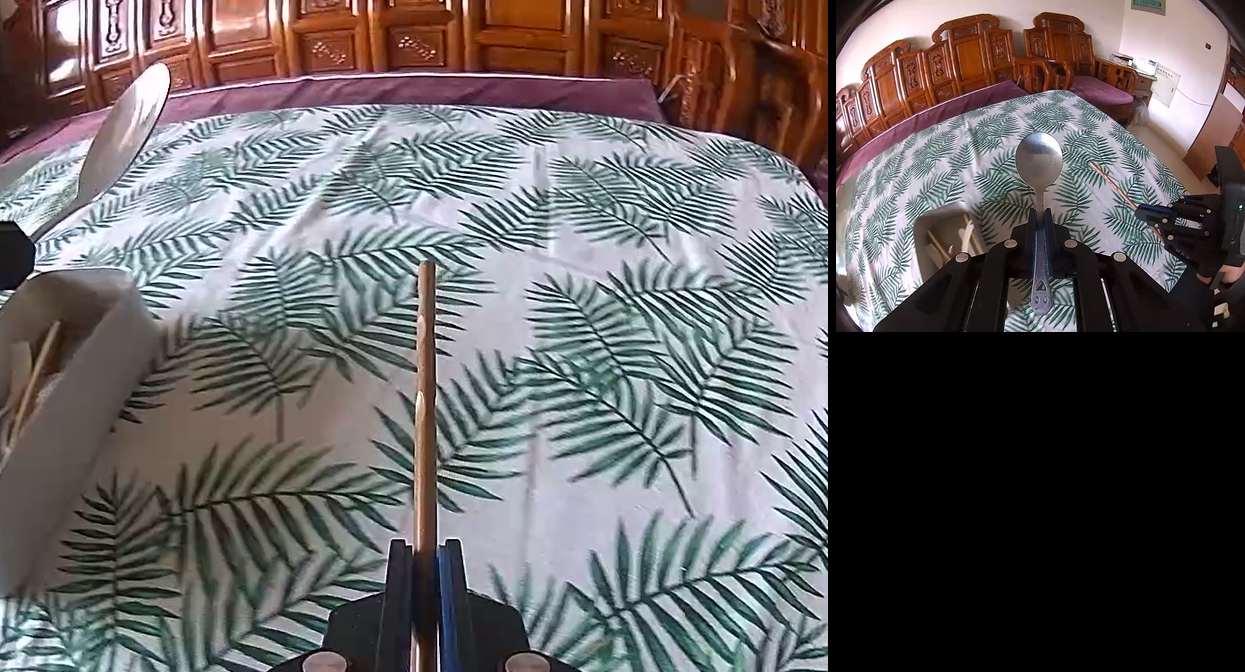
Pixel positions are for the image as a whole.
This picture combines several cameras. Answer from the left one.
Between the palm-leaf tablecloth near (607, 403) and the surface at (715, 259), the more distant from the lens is the surface at (715, 259).
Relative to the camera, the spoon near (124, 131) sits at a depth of 15 cm.
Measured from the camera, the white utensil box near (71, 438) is 26 cm away.
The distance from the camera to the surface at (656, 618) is 19 cm.
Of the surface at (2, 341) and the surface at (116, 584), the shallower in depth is the surface at (116, 584).
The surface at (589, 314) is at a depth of 33 cm.
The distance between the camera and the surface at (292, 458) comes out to 27 cm.
